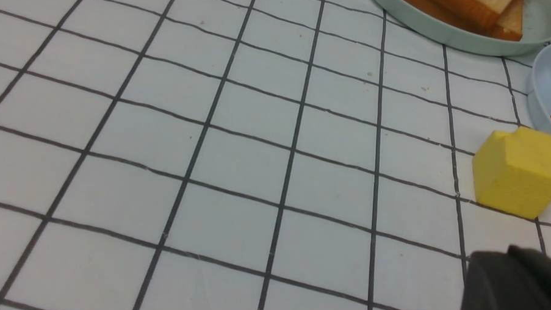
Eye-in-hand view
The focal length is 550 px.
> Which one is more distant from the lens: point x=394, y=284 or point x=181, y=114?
Probably point x=181, y=114.
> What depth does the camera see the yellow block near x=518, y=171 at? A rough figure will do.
The camera is 28 cm from the yellow block near x=518, y=171.
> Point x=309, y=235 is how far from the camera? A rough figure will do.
26 cm or so.
